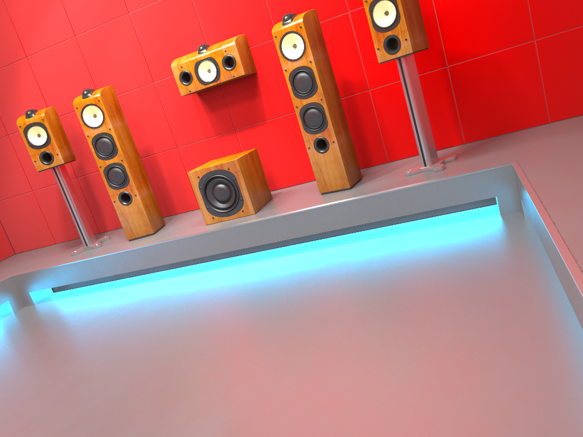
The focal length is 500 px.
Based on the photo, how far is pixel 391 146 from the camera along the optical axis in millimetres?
3375

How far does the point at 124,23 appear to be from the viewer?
363cm

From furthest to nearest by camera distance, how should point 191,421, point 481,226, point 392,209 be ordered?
point 392,209 → point 481,226 → point 191,421

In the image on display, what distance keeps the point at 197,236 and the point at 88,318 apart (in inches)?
31.3

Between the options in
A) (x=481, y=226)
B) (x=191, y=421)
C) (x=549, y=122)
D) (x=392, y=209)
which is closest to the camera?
(x=191, y=421)

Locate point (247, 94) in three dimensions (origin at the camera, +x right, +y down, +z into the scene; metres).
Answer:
(-0.31, -0.87, 3.54)

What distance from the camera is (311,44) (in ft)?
9.22

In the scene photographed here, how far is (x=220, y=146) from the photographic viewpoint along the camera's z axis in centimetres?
373

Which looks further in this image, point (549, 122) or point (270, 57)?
point (270, 57)

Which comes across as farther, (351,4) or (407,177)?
(351,4)

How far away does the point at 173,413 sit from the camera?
170 cm

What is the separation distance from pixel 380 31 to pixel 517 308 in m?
1.65

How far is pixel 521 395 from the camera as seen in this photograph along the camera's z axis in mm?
1286

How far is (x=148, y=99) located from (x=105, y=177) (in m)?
0.73

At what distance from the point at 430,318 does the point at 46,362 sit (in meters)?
1.88

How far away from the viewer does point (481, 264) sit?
208 cm

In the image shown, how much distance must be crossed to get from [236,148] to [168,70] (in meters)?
0.74

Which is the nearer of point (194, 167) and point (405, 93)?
point (405, 93)

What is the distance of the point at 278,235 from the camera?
2938 millimetres

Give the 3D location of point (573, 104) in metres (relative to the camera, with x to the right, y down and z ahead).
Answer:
(1.67, -0.67, 3.00)

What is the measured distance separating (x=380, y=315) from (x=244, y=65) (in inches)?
80.2

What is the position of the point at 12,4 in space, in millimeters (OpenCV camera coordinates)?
(-2119, -1625, 3839)

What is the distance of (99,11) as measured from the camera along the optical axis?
12.0 feet
